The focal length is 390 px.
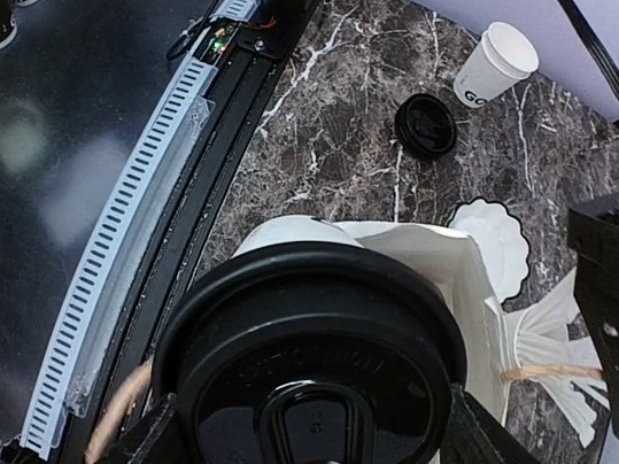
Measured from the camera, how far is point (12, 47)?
0.423 m

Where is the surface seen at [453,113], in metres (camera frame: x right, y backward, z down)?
(0.218, -0.551, -0.179)

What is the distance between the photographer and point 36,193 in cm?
39.4

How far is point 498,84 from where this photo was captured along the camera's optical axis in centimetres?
48.2

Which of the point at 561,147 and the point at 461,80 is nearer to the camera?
the point at 461,80

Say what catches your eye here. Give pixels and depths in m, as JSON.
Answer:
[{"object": "black lid", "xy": [314, 365], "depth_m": 0.081}]

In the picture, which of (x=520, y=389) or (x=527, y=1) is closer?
(x=520, y=389)

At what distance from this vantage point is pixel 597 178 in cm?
60.0

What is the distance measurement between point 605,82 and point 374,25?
531 mm

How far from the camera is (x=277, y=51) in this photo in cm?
50.1

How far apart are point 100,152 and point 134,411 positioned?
0.302m

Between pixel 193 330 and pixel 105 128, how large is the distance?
43.6 centimetres

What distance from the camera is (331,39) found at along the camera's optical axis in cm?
53.6

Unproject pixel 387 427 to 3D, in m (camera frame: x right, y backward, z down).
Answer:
(0.019, -0.086, 0.047)

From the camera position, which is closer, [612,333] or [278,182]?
[612,333]

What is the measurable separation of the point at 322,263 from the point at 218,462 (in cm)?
5.7

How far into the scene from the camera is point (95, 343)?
0.374 m

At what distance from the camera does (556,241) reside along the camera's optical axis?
0.539 metres
